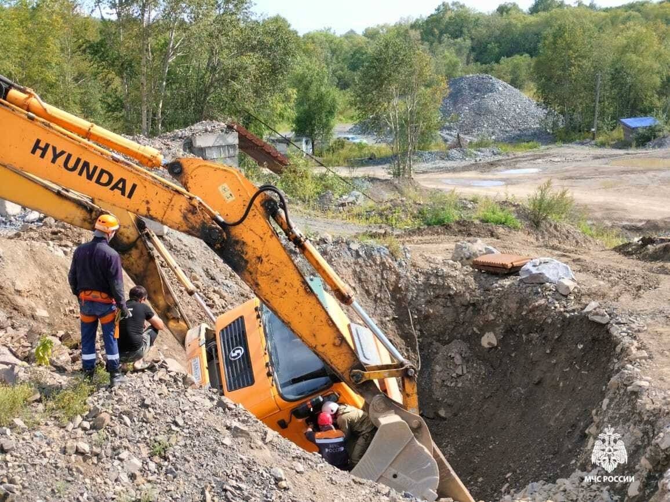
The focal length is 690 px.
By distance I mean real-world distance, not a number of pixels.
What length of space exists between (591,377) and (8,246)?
7.14m

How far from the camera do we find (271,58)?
25109 mm

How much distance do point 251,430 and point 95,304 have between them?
1.68 metres

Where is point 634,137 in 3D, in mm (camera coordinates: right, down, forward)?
(14951, -5663, 34250)

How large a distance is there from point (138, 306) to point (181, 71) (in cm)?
1937

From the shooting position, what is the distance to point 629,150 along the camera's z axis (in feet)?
108

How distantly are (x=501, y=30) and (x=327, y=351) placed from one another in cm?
7247

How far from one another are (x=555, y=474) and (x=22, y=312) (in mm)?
6008

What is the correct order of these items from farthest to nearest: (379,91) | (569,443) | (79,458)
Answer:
(379,91), (569,443), (79,458)

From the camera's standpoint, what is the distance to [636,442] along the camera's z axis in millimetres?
6520

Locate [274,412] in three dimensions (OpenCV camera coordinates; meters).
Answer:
(-0.55, 1.47, 6.26)

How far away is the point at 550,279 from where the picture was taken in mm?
9977

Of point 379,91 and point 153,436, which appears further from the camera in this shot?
point 379,91

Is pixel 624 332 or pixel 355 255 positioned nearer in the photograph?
pixel 624 332

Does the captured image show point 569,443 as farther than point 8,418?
Yes

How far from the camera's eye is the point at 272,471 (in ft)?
16.8

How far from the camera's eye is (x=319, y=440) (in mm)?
6133

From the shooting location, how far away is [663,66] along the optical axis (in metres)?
39.3

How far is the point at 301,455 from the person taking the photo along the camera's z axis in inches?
215

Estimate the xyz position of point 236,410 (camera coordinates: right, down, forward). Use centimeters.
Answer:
(-83, 134, 576)

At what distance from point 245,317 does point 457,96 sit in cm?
4032

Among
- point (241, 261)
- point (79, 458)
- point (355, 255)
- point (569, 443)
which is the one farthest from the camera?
point (355, 255)

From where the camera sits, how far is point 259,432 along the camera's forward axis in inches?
218
